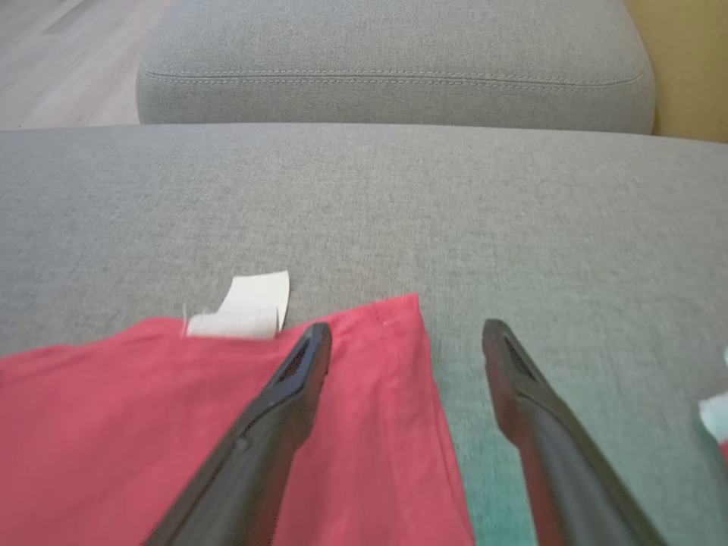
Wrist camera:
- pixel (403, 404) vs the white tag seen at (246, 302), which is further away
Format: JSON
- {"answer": "white tag seen at (246, 302)"}
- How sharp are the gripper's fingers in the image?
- Slightly blurry
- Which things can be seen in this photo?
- Red cloth, white tags, grey upholstery, dark gripper fingers
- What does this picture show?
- Two dark gripper fingers are held over a red cloth with a white tag, lying on a grey upholstered surface.
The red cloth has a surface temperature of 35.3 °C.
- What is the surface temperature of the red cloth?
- 35.3 °C
